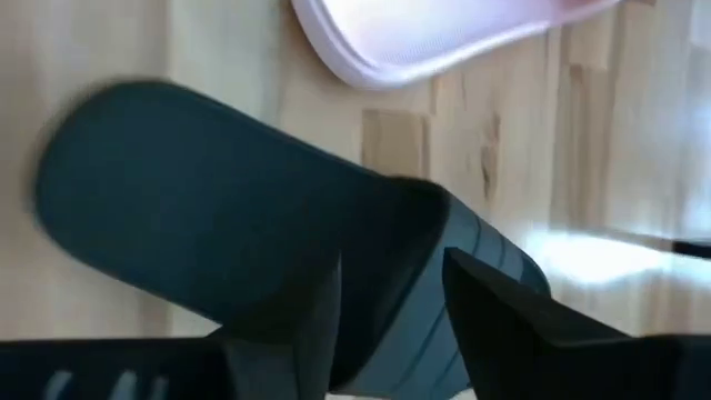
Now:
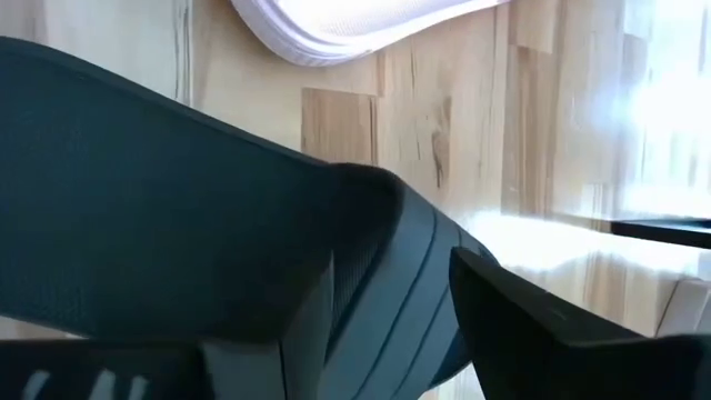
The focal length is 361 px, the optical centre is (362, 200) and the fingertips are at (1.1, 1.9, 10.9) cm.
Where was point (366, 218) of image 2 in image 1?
[417, 225]
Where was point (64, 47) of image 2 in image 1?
[182, 77]
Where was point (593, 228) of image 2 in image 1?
[652, 246]
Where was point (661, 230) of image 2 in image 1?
out of view
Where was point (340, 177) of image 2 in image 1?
[394, 188]
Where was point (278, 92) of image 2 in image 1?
[342, 113]
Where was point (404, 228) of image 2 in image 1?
[448, 236]
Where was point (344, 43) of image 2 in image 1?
[401, 71]
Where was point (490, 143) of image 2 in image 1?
[539, 158]
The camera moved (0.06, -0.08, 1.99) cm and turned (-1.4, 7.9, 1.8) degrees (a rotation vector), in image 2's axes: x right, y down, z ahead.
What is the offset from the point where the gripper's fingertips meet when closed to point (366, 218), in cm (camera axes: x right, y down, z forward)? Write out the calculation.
Match in image 1: (417, 225)
Lens distortion: small
Corrected for the turn = (417, 225) rotated by (1.4, -7.9, -1.8) degrees = (367, 215)
Disparity in y = 215 − 218 = -3 px, too small to triangulate
Estimated depth ≈ 14.3 cm
Right of the camera = (x − centre x) × depth / focal length = (366 − 362) × 14.3 / 361 = 0.2 cm
Down from the camera = (y − centre y) × depth / focal length = (218 − 200) × 14.3 / 361 = 0.7 cm
Offset = (right, down, depth) − fingertips = (0.2, 0.7, 14.3) − (1.1, 1.9, 10.9) = (-0.9, -1.2, 3.4) cm
Would the fingertips close on that exact spot? no
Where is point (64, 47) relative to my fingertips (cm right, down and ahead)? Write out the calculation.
Match in image 1: (182, 77)
Lens distortion: small
Corrected for the turn = (182, 77) rotated by (1.4, -7.9, -1.8) degrees = (108, 63)
Disparity in x = 108 − 64 = 44 px
Pixels from centre = 108 − 362 = -254 px
Depth = (focal length × move right − pixels from centre × move ahead) / disparity = (361 × 0.06 − (-254) × 1.99) / 44 = (21.66 − (-505.46)) / 44 = 527.12 / 44 = 12.0 cm
Right of the camera ≈ -10.1 cm
Down from the camera ≈ -5.2 cm
Offset = (right, down, depth) − fingertips = (-10.1, -5.2, 12.0) − (1.1, 1.9, 10.9) = (-11.2, -7.1, 1.1) cm
Would the fingertips close on that exact spot? no
